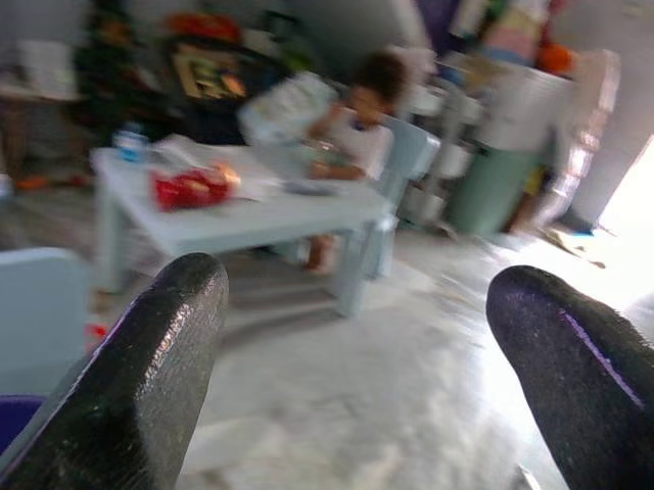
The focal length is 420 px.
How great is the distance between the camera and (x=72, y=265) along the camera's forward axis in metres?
0.46

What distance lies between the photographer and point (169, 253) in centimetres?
84.9

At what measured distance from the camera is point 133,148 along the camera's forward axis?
40.64 inches

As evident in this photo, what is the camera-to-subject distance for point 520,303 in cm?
8.9

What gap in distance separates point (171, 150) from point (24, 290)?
72.4 centimetres

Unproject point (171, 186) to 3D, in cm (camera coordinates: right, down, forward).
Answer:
(-33.3, -12.0, 88.5)

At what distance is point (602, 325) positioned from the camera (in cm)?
7.0

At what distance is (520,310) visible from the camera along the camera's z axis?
0.290 ft

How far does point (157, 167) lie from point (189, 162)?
0.259 ft

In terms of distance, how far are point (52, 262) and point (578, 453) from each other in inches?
19.81

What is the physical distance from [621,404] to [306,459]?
3.339ft

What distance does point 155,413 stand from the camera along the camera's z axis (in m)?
0.06

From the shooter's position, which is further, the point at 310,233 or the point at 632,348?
the point at 310,233

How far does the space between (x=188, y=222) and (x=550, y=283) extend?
877 mm

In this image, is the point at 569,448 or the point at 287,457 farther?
the point at 287,457

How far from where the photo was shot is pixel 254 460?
3.041ft

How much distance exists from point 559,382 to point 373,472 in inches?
40.79

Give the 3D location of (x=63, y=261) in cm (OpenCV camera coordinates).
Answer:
(-28.6, 2.1, 45.1)

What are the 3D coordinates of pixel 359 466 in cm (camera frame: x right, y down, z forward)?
(7.6, 52.8, 97.5)

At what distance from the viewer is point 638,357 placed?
0.207 feet
